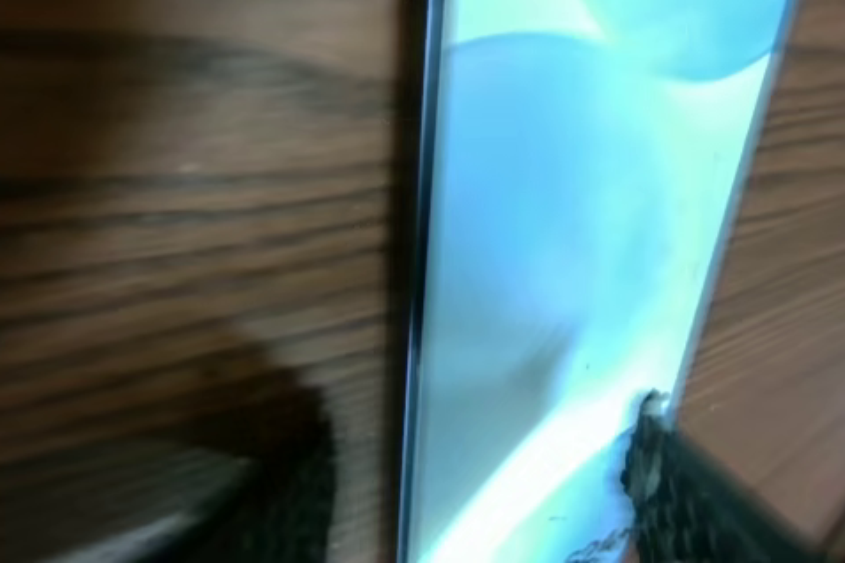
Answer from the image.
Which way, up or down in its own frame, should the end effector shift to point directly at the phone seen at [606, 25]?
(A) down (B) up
B
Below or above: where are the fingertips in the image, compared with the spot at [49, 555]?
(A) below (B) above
B
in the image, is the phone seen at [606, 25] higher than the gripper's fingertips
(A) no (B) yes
B
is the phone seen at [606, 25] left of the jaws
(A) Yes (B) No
B
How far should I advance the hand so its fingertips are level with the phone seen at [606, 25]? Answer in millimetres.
19 millimetres.
